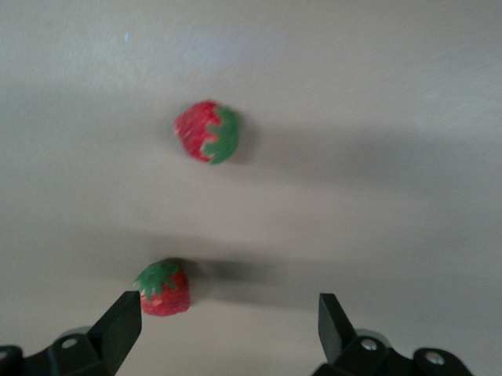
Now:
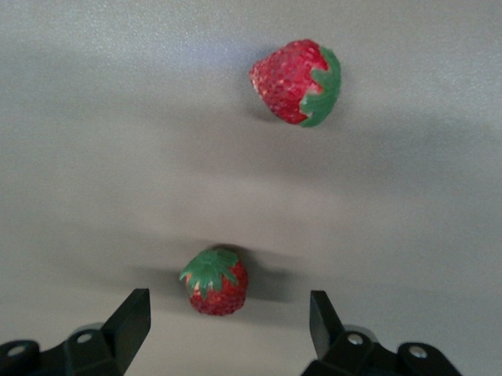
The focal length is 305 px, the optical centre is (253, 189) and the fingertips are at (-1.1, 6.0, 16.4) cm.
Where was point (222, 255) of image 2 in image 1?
[164, 266]
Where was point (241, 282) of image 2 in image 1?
[180, 287]
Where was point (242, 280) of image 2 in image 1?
[182, 285]
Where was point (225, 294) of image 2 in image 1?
[166, 297]
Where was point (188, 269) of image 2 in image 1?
[138, 278]
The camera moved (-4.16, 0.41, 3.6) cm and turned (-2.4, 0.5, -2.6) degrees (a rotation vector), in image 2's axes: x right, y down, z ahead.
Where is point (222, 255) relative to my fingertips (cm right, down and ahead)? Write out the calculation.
In image 1: (164, 266)
Lens distortion: small
With the camera's turn undone = (164, 266) rotated by (2.4, -0.5, 2.6) degrees = (159, 249)
Parallax in x = 159 − 222 = -63 px
Pixels from centre = 159 − 253 = -94 px
Depth = (focal length × move right − pixels from centre × move ahead) ÷ parallax = (305 × (-4.16) − (-94) × 3.6) ÷ (-63) = (-1268.8 − (-338.4)) ÷ (-63) = -930.4 ÷ (-63) = 14.8 cm
Right of the camera = (x − centre x) × depth ÷ focal length = (222 − 253) × 14.8 ÷ 305 = -1.5 cm
Down from the camera = (y − centre y) × depth ÷ focal length = (255 − 189) × 14.8 ÷ 305 = 3.2 cm
Offset = (right, down, depth) − fingertips = (-1.5, 3.2, 14.8) − (-1.1, 6.0, 16.4) = (-0.4, -2.8, -1.6) cm
Between the fingers? no
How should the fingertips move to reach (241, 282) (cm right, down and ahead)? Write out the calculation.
In image 1: (180, 287)
Lens distortion: small
With the camera's turn undone = (180, 287) rotated by (2.4, -0.5, 2.6) degrees = (174, 270)
Parallax in x = 174 − 241 = -67 px
Pixels from centre = 174 − 253 = -79 px
Depth = (focal length × move right − pixels from centre × move ahead) ÷ parallax = (305 × (-4.16) − (-79) × 3.6) ÷ (-67) = (-1268.8 − (-284.4)) ÷ (-67) = -984.4 ÷ (-67) = 14.7 cm
Right of the camera = (x − centre x) × depth ÷ focal length = (241 − 253) × 14.7 ÷ 305 = -0.6 cm
Down from the camera = (y − centre y) × depth ÷ focal length = (282 − 189) × 14.7 ÷ 305 = 4.5 cm
Offset = (right, down, depth) − fingertips = (-0.6, 4.5, 14.7) − (-1.1, 6.0, 16.4) = (0.5, -1.5, -1.7) cm
Between the fingers? maybe
